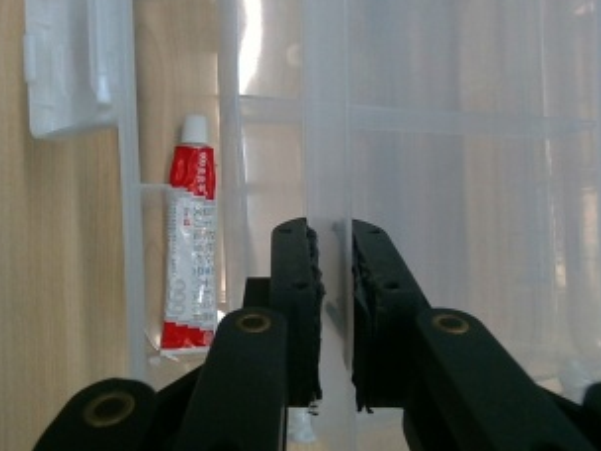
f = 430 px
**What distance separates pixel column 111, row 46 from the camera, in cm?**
14.8

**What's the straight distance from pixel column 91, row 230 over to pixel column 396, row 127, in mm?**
169

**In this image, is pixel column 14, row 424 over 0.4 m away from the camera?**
no

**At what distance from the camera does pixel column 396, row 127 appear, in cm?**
20.1

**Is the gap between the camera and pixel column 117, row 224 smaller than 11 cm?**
no

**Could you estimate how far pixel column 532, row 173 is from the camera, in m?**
0.228

